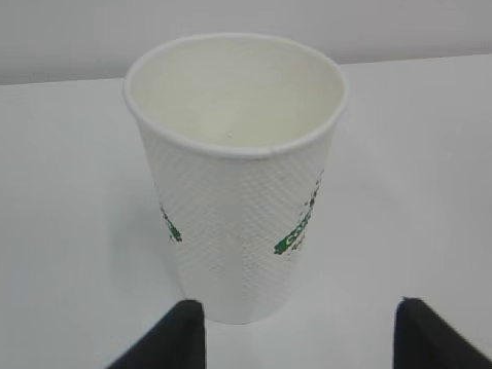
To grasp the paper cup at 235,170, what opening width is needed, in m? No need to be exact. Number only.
0.07
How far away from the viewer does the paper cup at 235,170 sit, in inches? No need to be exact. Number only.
6
